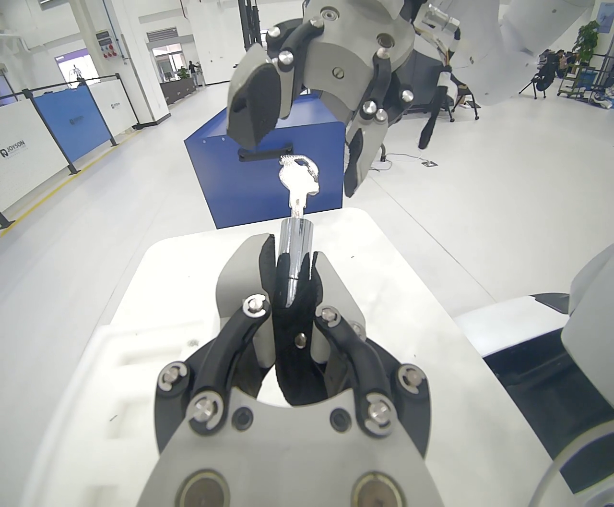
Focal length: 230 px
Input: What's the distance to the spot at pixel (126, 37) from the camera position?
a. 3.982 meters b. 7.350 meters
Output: a. 3.982 meters
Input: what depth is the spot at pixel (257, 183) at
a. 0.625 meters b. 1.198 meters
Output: a. 0.625 meters
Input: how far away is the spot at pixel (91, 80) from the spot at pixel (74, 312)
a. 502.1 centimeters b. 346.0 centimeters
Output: a. 502.1 centimeters
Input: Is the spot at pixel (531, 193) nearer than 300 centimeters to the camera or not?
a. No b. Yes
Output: b. Yes
